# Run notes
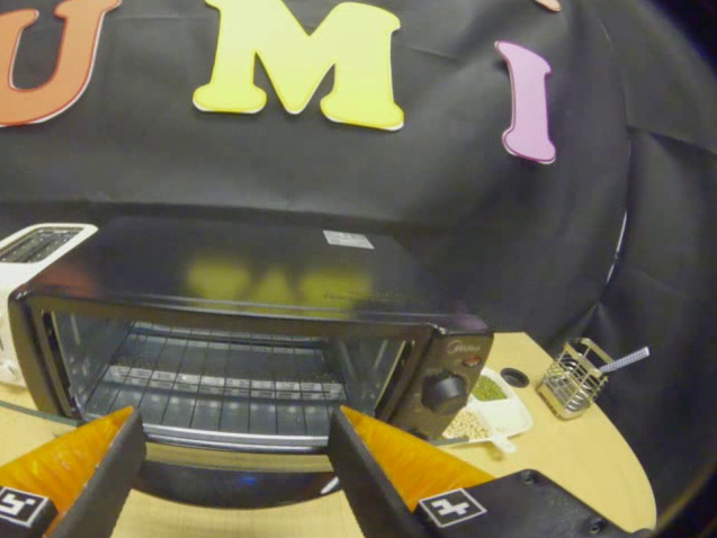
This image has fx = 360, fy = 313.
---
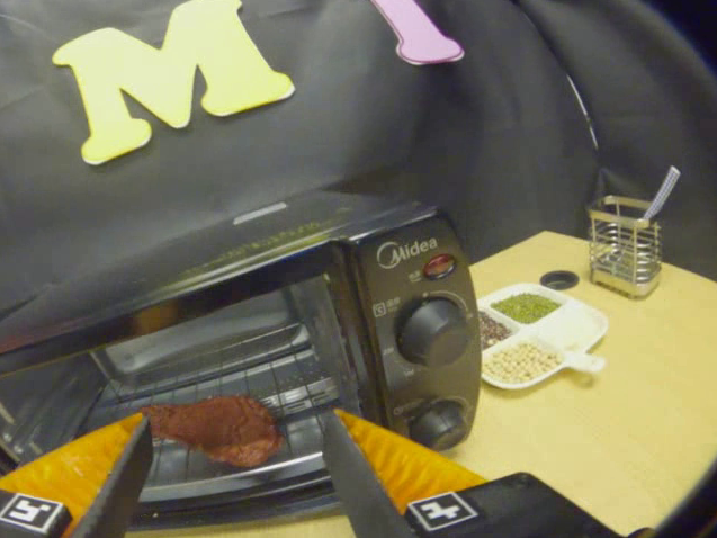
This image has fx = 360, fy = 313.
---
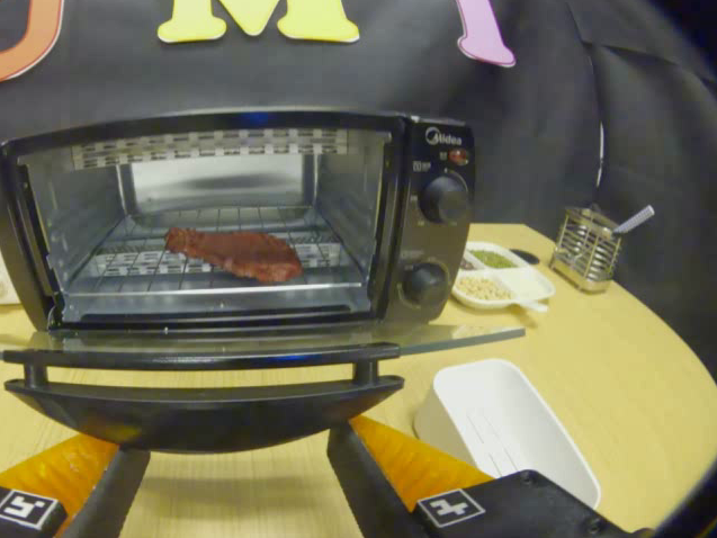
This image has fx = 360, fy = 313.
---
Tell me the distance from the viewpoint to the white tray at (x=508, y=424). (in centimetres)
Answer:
20.8
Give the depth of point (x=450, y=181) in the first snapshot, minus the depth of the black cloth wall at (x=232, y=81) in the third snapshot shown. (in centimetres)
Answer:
14.8
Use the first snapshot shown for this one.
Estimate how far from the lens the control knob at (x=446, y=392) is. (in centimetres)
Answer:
24.0
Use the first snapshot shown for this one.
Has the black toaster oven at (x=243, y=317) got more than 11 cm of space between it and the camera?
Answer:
yes
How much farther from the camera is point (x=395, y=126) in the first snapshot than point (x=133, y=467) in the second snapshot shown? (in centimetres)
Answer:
49.1
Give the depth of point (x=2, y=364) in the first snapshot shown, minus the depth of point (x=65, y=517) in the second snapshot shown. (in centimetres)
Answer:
18.3
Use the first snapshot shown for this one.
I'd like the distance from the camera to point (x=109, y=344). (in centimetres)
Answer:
28.2
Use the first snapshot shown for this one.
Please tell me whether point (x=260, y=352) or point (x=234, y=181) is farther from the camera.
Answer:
point (x=234, y=181)
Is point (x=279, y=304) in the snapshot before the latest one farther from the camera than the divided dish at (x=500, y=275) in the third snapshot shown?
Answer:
no
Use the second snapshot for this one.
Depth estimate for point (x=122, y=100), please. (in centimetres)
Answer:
40.9
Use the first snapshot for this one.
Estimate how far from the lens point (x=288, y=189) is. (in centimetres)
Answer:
56.0
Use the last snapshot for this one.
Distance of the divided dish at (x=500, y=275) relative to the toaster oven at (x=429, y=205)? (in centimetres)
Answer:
22.7
